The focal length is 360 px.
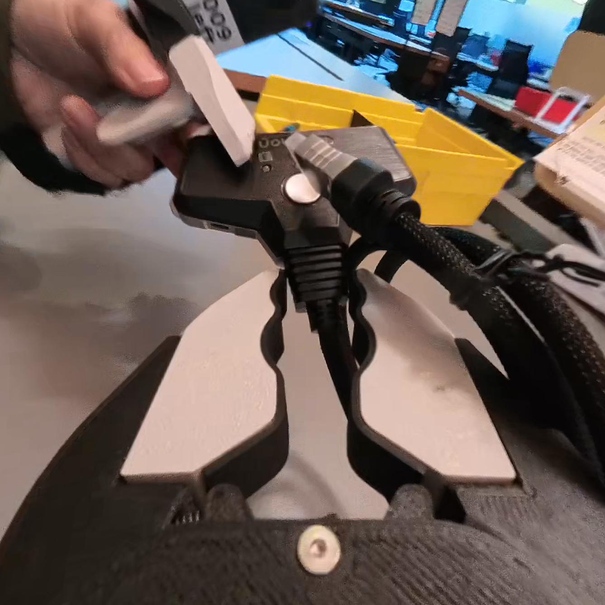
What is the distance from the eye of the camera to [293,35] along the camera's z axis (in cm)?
145.3

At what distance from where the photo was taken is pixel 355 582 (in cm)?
4.8

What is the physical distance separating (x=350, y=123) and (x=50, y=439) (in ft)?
1.747

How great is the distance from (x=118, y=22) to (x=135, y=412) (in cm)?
17.9

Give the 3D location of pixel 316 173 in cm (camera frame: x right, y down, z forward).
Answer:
(0.5, -4.2, 11.6)

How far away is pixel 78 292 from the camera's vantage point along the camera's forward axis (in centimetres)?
26.3

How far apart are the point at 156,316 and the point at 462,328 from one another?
261 millimetres

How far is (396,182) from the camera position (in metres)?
0.129

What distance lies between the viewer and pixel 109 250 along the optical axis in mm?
304

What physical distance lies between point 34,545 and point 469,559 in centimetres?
6.2

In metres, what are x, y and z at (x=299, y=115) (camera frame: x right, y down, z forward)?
(-0.003, -0.268, 0.515)

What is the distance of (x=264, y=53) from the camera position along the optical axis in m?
0.953

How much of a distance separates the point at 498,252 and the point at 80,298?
0.266 m

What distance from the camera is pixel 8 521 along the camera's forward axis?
0.162m

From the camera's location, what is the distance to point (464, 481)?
6.2 centimetres

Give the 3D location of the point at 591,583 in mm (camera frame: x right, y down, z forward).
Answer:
(40, 39, 49)

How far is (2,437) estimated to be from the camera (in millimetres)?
185
